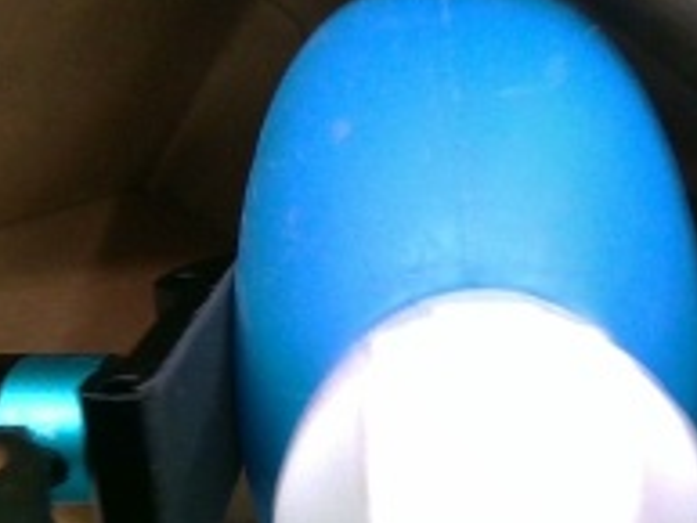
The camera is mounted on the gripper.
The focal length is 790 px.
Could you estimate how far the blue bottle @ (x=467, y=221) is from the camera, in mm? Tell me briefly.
The range from the camera to the blue bottle @ (x=467, y=221) is 79 millimetres.
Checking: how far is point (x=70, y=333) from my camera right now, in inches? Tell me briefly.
Seen from the camera, point (x=70, y=333) lies at a depth of 5.7 inches.
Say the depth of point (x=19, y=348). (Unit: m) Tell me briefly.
The camera is separated from point (x=19, y=348) by 0.130 metres.
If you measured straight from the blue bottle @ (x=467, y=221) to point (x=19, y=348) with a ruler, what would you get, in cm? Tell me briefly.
The distance of the blue bottle @ (x=467, y=221) from point (x=19, y=348) is about 8.4 centimetres.
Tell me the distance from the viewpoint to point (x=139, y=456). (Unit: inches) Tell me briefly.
Relative to the camera, point (x=139, y=456) sits at a depth of 2.9 inches.
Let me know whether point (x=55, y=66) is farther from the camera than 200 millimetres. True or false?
false
